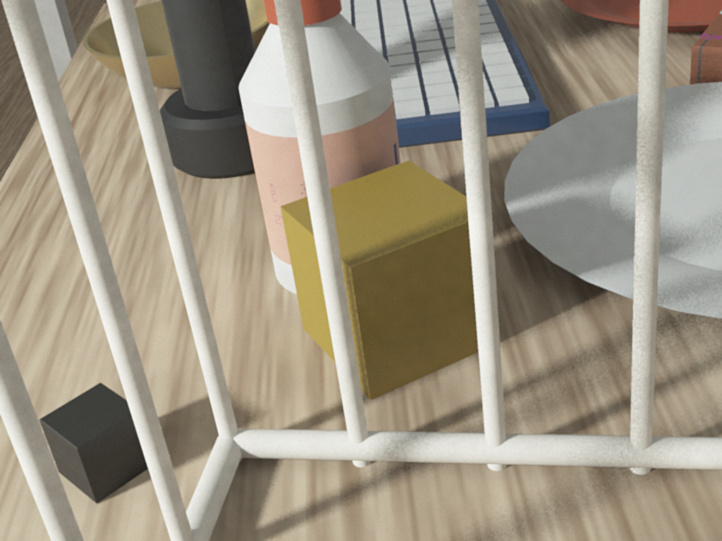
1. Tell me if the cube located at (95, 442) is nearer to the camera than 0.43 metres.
yes
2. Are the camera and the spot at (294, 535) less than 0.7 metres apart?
yes
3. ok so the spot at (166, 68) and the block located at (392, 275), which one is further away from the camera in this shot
the spot at (166, 68)
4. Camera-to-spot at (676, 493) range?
0.314 metres
